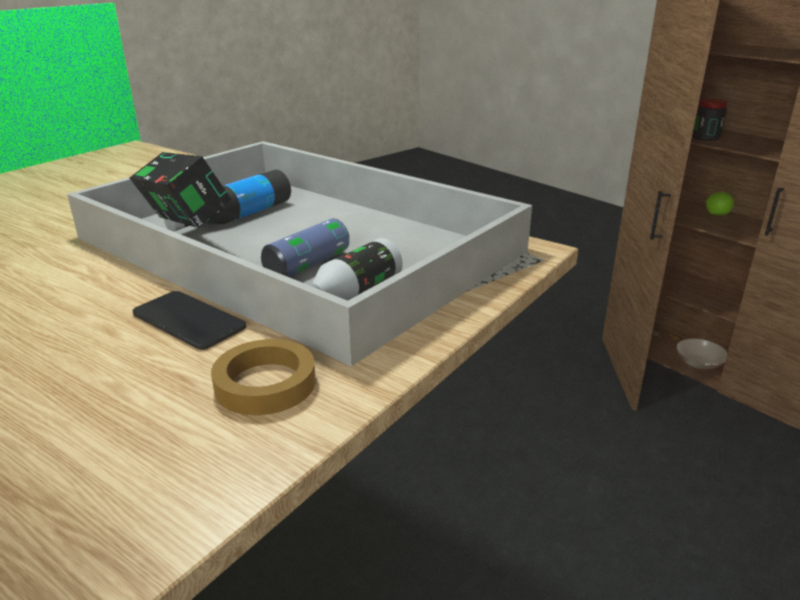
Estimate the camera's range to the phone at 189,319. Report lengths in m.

0.819 m

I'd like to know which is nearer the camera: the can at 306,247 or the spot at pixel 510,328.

the can at 306,247

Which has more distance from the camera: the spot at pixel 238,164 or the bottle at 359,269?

the spot at pixel 238,164

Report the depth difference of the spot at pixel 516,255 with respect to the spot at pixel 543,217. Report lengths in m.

-2.736 m

